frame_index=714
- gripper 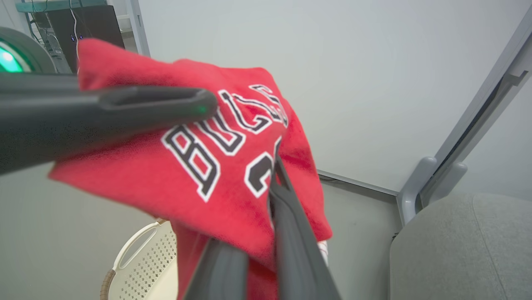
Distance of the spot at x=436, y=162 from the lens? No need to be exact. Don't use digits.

fifty-six centimetres

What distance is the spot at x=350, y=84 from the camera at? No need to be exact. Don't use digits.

fifty-three centimetres

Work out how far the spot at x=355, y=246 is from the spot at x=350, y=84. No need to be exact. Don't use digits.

forty-seven centimetres

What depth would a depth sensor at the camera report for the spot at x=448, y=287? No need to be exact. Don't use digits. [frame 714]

twenty-six centimetres

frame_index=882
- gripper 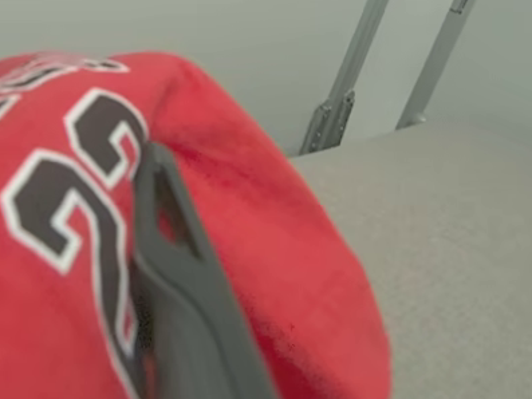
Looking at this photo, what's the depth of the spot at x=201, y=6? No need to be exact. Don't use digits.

eighty-two centimetres

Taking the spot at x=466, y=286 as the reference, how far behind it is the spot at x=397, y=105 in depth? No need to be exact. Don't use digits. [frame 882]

seventy centimetres

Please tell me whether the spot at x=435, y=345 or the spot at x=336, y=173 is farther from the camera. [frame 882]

the spot at x=336, y=173

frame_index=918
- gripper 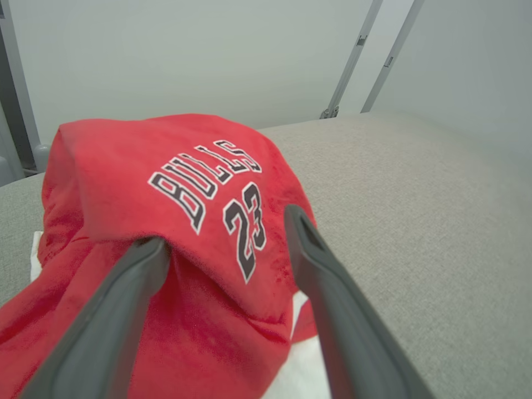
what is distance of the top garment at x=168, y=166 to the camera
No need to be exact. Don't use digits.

ten centimetres

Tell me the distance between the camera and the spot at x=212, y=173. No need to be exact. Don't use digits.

eleven centimetres

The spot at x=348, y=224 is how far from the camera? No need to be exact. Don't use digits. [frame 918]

thirty-two centimetres

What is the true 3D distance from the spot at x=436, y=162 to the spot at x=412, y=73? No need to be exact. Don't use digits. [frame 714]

twenty-seven centimetres

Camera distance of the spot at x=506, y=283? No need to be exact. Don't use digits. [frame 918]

thirty-three centimetres

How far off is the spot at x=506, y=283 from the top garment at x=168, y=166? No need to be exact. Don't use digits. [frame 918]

forty-one centimetres

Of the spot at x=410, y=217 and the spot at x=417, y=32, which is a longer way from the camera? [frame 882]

the spot at x=417, y=32

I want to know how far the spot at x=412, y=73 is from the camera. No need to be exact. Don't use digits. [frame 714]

forty-seven centimetres

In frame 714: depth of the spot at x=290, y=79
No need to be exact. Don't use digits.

fifty-eight centimetres

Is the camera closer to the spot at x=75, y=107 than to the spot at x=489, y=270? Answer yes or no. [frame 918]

no

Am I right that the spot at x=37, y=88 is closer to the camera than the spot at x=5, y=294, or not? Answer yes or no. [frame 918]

no

